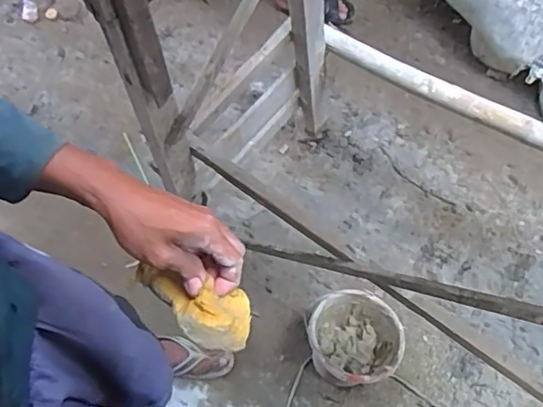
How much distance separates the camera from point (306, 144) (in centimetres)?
175.4

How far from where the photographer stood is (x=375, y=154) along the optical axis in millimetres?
1736

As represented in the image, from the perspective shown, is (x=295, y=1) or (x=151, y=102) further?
(x=295, y=1)

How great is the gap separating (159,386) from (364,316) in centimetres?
67.0

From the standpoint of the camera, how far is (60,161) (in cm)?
49.4

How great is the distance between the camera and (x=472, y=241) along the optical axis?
5.285ft

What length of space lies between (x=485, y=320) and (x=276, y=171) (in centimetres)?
73.9

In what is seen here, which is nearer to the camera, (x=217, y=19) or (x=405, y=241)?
(x=405, y=241)

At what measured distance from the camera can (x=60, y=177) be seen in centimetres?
49.3

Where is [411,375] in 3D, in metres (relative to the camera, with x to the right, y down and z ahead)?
(0.369, 0.455, 1.465)

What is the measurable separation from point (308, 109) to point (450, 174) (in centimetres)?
47.4

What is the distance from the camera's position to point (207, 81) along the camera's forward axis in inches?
41.91

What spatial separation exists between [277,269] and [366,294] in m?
0.294

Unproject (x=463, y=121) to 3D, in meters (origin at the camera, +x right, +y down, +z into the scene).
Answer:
(0.589, -0.251, 1.733)

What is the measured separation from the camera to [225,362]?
1.415 m

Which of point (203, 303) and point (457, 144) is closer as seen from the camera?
point (203, 303)

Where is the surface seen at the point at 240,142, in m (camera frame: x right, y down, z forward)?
(-0.076, -0.155, 1.486)

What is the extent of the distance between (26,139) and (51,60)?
1552mm

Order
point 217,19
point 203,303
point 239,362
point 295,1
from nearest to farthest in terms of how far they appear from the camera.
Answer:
point 203,303 < point 295,1 < point 239,362 < point 217,19

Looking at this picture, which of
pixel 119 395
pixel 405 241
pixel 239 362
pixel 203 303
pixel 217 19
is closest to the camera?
pixel 203 303

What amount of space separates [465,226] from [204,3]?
1144 millimetres

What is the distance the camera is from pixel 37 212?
153.8 cm

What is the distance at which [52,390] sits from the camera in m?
0.657
